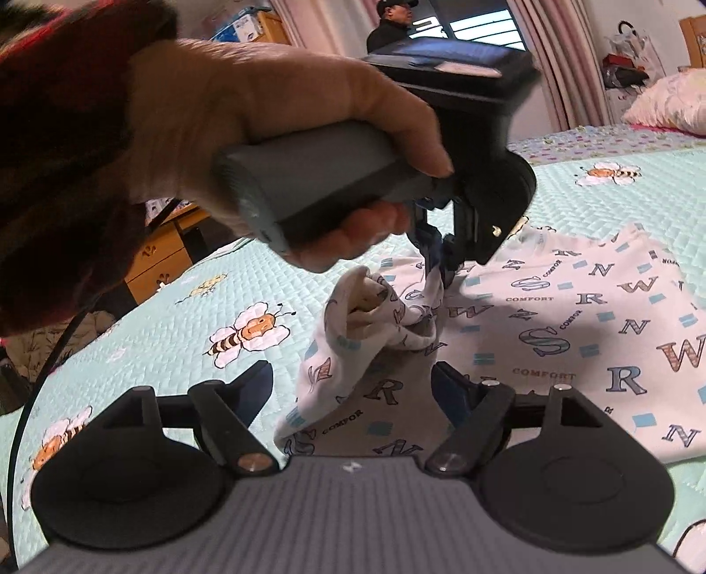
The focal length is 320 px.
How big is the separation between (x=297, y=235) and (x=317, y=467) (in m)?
0.07

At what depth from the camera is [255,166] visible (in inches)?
3.37

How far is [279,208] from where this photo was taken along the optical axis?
9.2 centimetres

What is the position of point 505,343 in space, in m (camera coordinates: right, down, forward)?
(0.102, 0.038, 0.201)

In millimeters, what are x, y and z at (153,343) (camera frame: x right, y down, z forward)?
(-332, 96, 471)

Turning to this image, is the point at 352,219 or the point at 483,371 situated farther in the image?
the point at 483,371

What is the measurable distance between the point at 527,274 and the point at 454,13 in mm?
3225

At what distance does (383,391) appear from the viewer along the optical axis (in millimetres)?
204

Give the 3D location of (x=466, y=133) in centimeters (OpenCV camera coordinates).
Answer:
(4.8, -6.5, 12.4)

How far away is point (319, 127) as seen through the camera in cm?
9.6

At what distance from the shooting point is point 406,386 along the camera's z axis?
0.20m

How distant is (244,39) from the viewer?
70.81 inches

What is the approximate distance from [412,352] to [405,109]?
0.546 ft

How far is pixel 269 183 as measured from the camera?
0.290ft

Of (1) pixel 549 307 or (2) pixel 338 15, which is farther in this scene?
(2) pixel 338 15

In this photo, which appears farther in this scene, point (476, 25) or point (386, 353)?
point (476, 25)

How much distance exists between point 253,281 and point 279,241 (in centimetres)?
49.6

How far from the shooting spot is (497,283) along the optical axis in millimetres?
271

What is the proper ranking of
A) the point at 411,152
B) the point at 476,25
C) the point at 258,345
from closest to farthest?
the point at 411,152 < the point at 258,345 < the point at 476,25

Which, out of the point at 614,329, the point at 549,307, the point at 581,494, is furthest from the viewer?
the point at 549,307

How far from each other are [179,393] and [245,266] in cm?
43.2

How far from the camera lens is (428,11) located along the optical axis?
7.282ft

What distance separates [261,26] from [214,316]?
7.571ft
